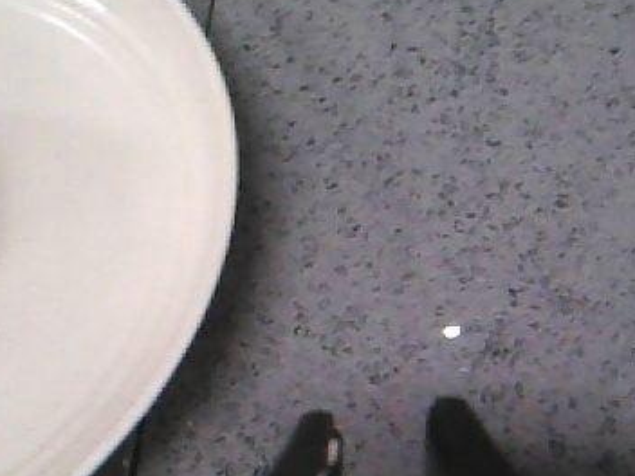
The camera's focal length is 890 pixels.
Q: Give the depth of the spot at <20, 119> relative to the camera. Round it.
A: approx. 0.25 m
Q: Along the viewing direction, how far away is the spot at <628, 40>? Round it.
A: approx. 0.26 m
Q: Where along the depth axis is the spot at <616, 287>, counting from the camera? Round it.
A: approx. 0.23 m
Q: Estimate the distance between the camera and the spot at <190, 462>. Round it.
A: approx. 0.21 m
Q: Are the camera and the spot at <322, 431> less than 0.04 m apart? Write 1 for yes and 0 for no.
A: 0
Q: how far away is the spot at <628, 40> from the spot at <616, 287>
Round it.
A: approx. 0.08 m
